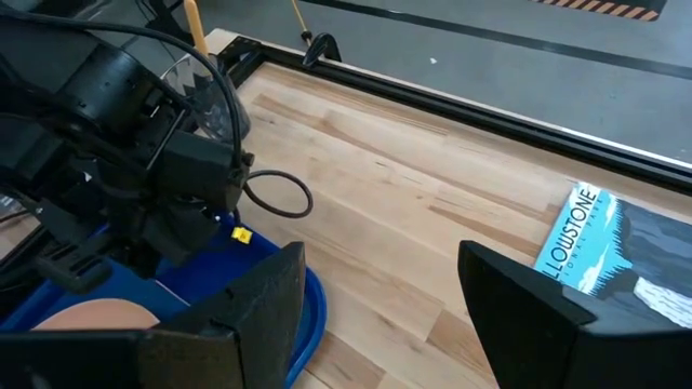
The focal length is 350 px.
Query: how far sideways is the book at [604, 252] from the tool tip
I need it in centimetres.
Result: 24.6 centimetres to the right, roughly.
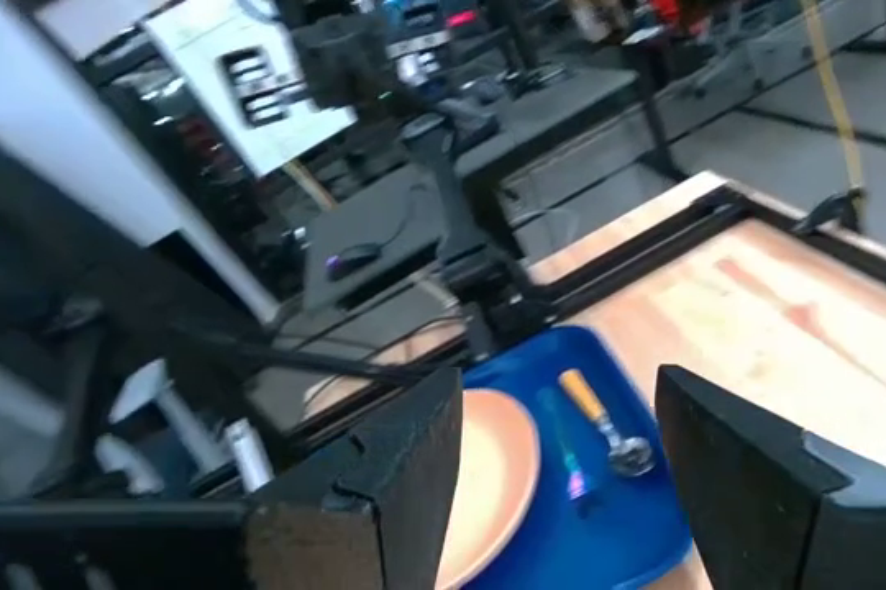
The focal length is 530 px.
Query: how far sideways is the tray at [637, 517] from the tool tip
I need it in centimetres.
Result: 9.4 centimetres to the right, roughly.
